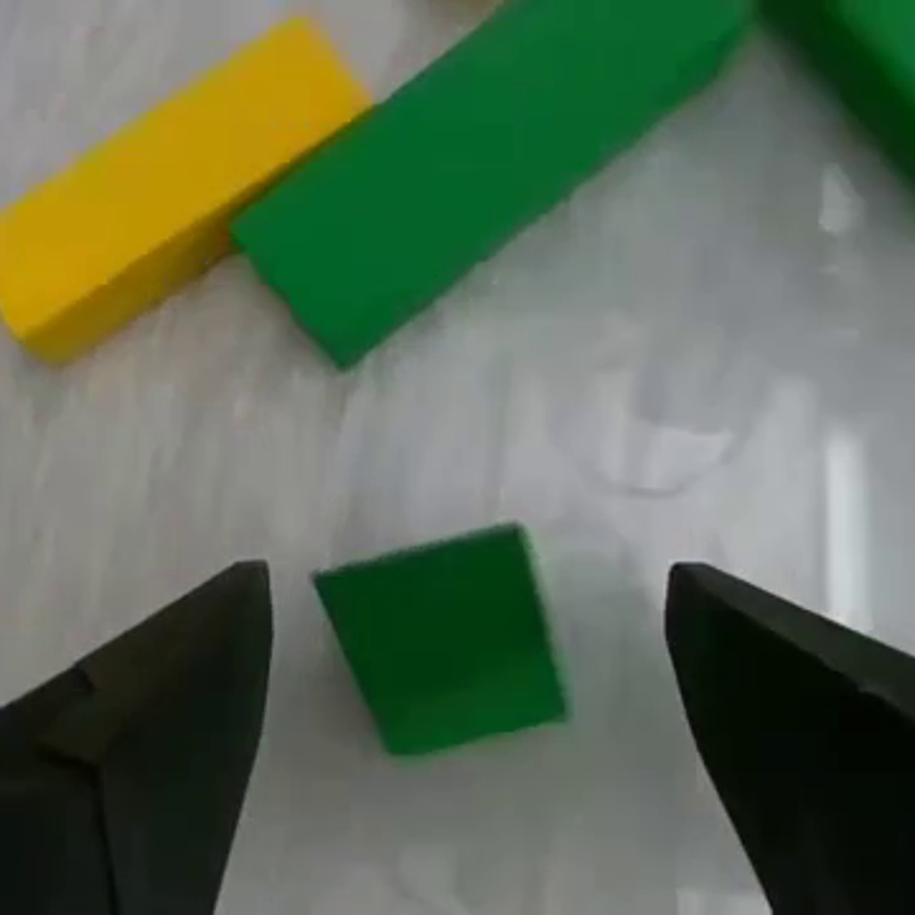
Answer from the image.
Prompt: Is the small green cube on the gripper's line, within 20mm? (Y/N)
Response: Y

